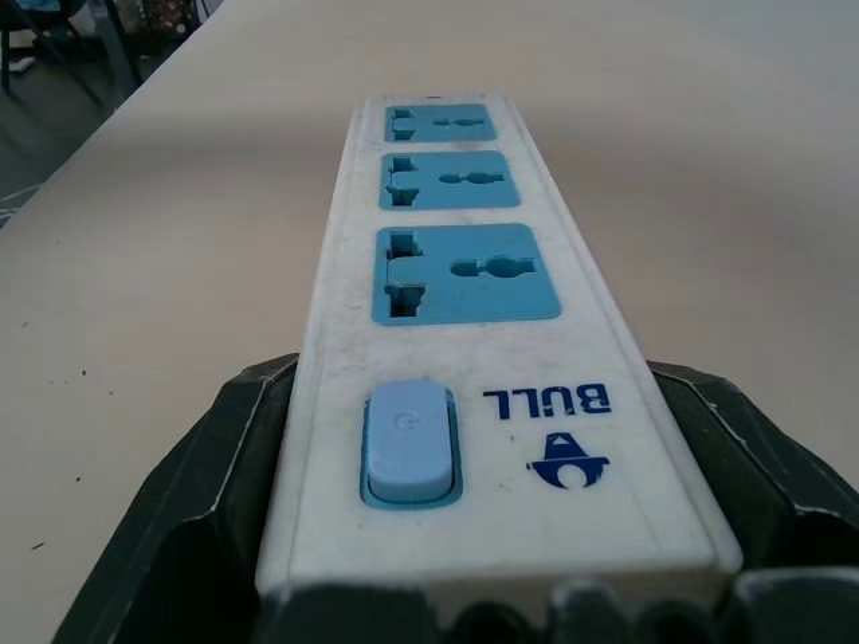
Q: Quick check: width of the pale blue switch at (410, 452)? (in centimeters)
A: 1.0 centimeters
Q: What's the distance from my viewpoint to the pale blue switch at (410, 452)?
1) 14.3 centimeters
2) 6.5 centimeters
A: 2)
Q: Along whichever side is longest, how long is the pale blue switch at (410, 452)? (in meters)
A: 0.016 meters
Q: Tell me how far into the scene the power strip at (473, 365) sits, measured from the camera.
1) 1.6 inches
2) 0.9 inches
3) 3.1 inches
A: 3)
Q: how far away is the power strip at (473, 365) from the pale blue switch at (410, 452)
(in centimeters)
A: 1.9 centimeters
